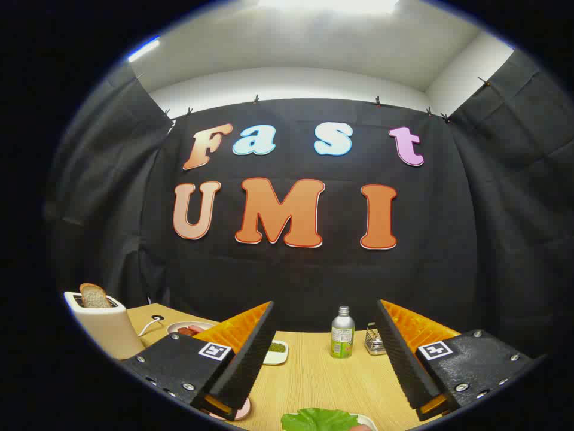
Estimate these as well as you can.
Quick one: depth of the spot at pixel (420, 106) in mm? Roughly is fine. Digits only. 1180
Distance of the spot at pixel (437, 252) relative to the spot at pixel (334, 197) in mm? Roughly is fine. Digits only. 557
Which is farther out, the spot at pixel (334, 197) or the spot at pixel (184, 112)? spot at pixel (184, 112)
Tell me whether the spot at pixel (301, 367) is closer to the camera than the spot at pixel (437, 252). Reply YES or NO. YES.
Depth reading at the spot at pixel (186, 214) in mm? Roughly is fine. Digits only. 966
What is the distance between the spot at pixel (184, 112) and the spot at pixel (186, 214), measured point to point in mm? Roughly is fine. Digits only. 1210
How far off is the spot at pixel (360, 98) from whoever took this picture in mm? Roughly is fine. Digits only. 1261
